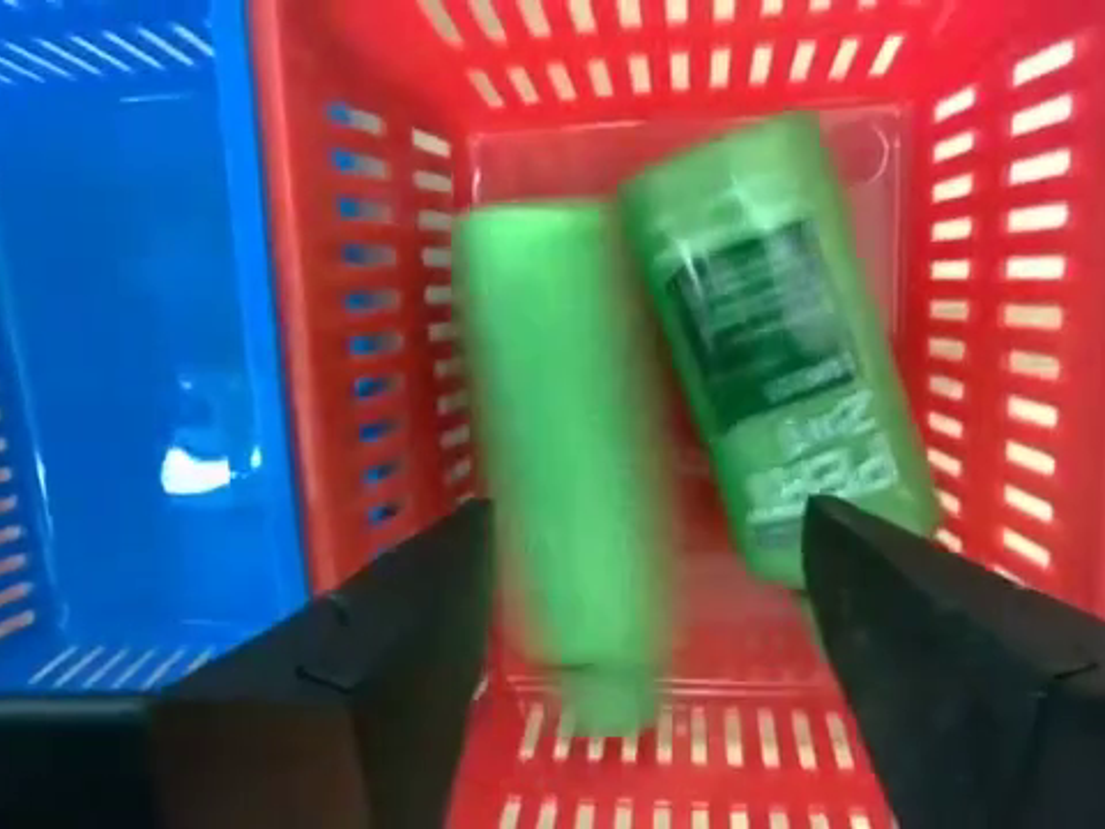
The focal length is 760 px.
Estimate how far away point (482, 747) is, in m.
0.154
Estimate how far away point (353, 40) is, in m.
0.109
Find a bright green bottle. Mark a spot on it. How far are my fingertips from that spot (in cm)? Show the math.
Where the fingertips would meet: at (670, 541), depth ≈ 10.9 cm
Bright green bottle: at (562, 461), depth ≈ 13.2 cm
Ahead = object depth - fingertip depth = 13.2 - 10.9 = 2.3 cm
Right of the fingertips ≈ -1.7 cm
Down from the fingertips ≈ -1.0 cm
Total distance = √(ahead² + right² + down²) = √(2.3² + (-1.7)² + (-1.0)²) = 3.0 cm
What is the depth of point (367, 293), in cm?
12.1
